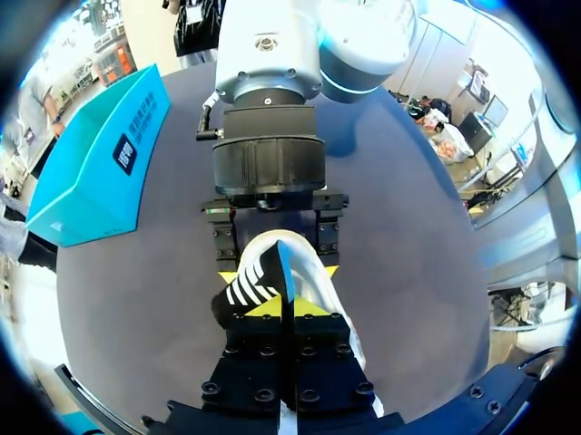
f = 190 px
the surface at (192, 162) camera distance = 0.29 m
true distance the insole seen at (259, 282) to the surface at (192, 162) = 0.27 m
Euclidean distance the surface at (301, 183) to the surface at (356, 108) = 0.42 m
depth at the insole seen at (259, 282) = 0.12 m
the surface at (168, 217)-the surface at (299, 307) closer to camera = the surface at (299, 307)
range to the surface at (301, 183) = 0.09 m
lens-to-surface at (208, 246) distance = 0.24 m
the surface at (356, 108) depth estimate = 0.38 m
